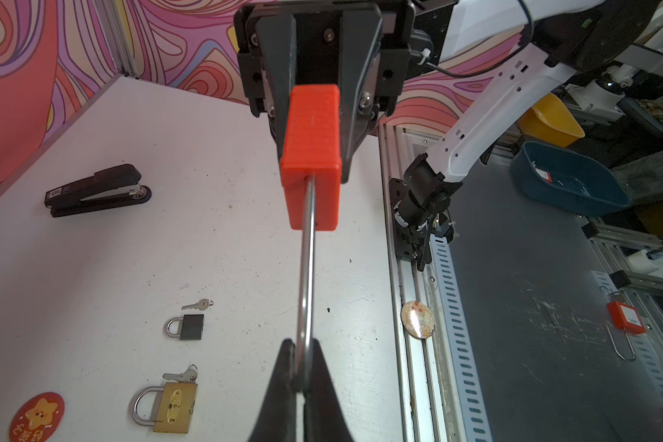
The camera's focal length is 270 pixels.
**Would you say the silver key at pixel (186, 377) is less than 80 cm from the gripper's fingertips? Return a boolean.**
true

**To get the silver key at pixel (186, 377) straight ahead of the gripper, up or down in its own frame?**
down

